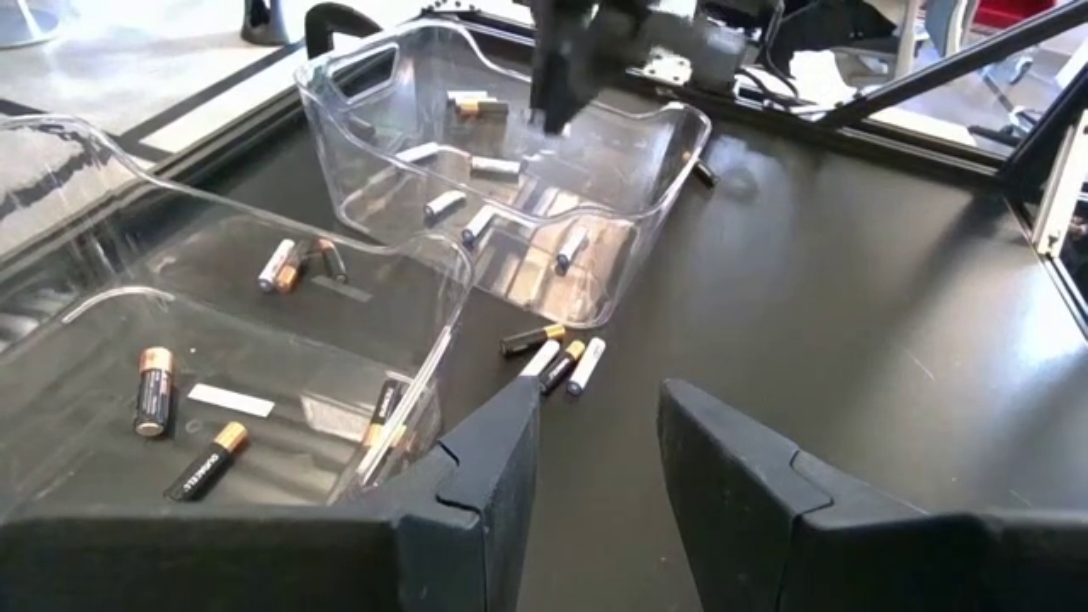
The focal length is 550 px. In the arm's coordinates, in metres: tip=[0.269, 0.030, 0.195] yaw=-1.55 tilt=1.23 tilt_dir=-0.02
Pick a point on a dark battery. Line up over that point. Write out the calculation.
Dark battery: pixel (527, 340)
Where the gripper would land: below the picture
Error right in the picture ≈ -0.004 m
Error up in the picture ≈ 0.191 m
Picture right, in the arm's axes = (cos(yaw), sin(yaw)) = (cos(-1.55), sin(-1.55)) = (0.021, -1.000)
Picture up, in the arm's axes = (-sin(yaw), cos(yaw)) = (1.000, 0.021)
Move = error right × picture right + error up × picture up = -0.004 × (0.021, -1.000) + 0.191 × (1.000, 0.021) = (0.191, 0.008) m
New position = tip + move = (0.269, 0.030) + (0.191, 0.008) = (0.460, 0.038) m
Distance to move = √(0.191² + 0.008²) = 0.191 m
Already lined up (within 0.02 m)? 0.191 ≥ 0.02, so no
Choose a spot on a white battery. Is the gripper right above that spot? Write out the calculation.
White battery: pixel (580, 379)
Where the gripper would land: below the picture
Error right in the picture ≈ 0.030 m
Error up in the picture ≈ 0.163 m
Picture right, in the arm's axes = (cos(yaw), sin(yaw)) = (cos(-1.55), sin(-1.55)) = (0.021, -1.000)
Picture up, in the arm's axes = (-sin(yaw), cos(yaw)) = (1.000, 0.021)
Move = error right × picture right + error up × picture up = 0.030 × (0.021, -1.000) + 0.163 × (1.000, 0.021) = (0.164, -0.027) m
New position = tip + move = (0.269, 0.030) + (0.164, -0.027) = (0.433, 0.003) m
Distance to move = √(0.164² + (-0.027)²) = 0.166 m
Lined up (within 0.02 m)? 0.166 ≥ 0.02, so no
